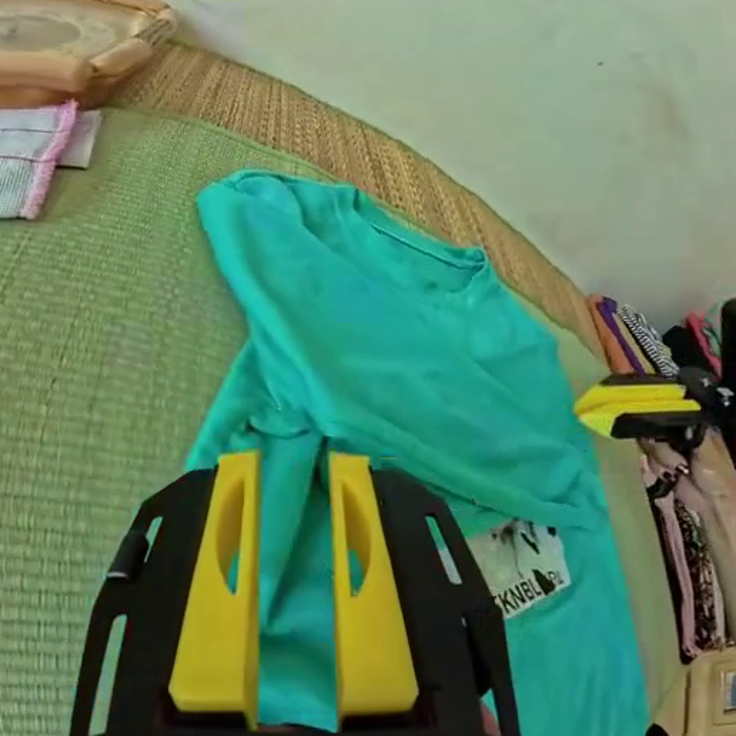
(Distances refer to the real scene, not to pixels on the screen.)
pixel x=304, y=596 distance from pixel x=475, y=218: 0.805 m.
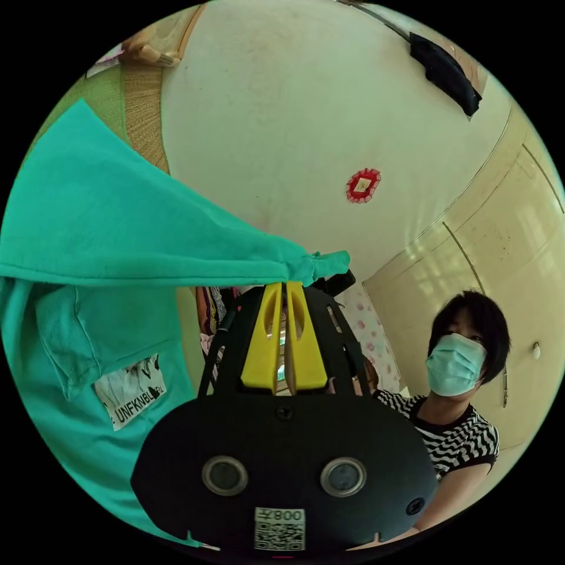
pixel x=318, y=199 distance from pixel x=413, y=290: 2.455 m.
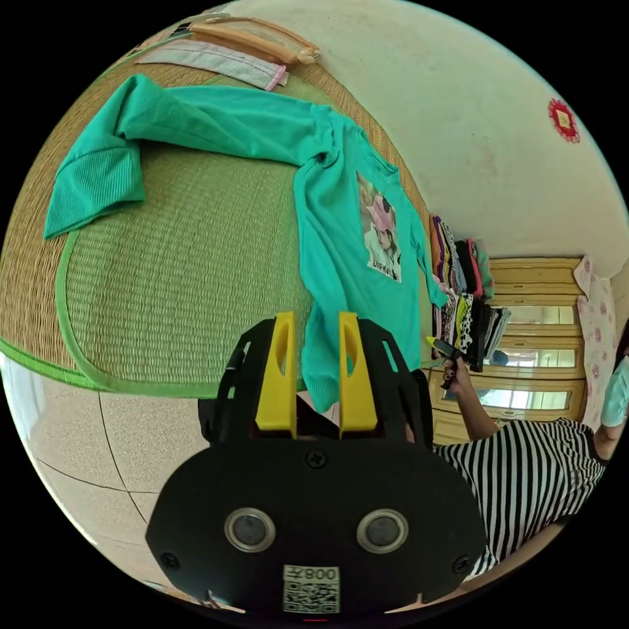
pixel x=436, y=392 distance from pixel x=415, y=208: 1.789 m.
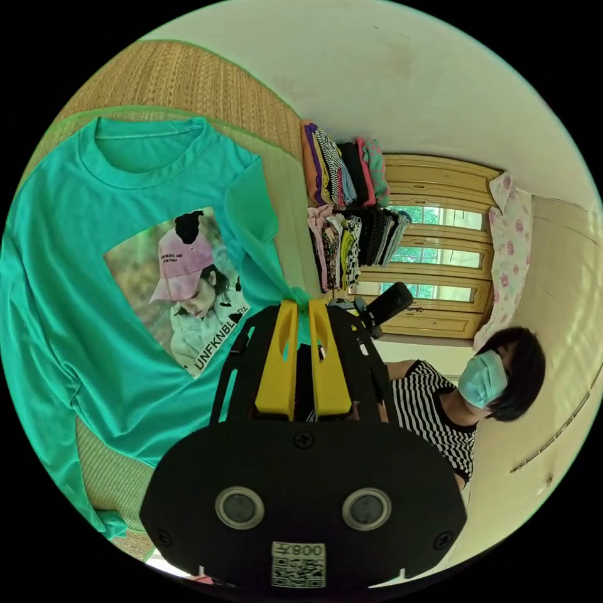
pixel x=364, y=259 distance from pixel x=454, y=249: 1.070 m.
